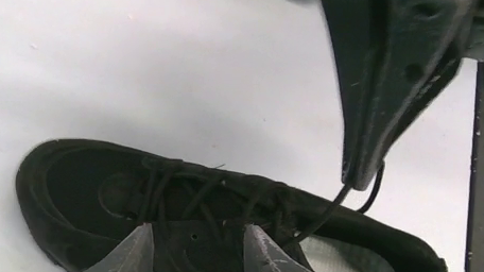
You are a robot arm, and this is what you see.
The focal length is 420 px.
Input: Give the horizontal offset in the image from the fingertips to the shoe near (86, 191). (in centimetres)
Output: 6.9 to the left
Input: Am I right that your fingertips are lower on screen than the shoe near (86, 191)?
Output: Yes.
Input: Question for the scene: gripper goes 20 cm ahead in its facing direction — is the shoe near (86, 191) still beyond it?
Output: No.
